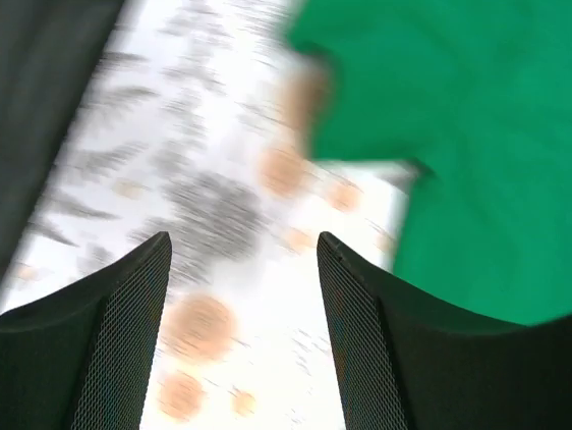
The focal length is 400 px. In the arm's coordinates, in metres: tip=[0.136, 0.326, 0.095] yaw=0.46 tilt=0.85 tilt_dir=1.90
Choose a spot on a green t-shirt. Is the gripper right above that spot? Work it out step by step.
Green t-shirt: at (444, 38)
Spot straight below the gripper: (224, 217)
Error right in the picture ≈ 0.129 m
Error up in the picture ≈ 0.106 m
Picture right, in the arm's axes = (cos(yaw), sin(yaw)) = (cos(0.46), sin(0.46)) = (0.896, 0.444)
Picture up, in the arm's axes = (-sin(yaw), cos(yaw)) = (-0.444, 0.896)
Move = error right · picture right + error up · picture up = 0.129 · (0.896, 0.444) + 0.106 · (-0.444, 0.896) = (0.069, 0.152) m
New position = tip + move = (0.136, 0.326) + (0.069, 0.152) = (0.205, 0.478) m
Distance to move = √(0.069² + 0.152²) = 0.167 m
Lined up (within 0.02 m)? 0.167 ≥ 0.02, so no
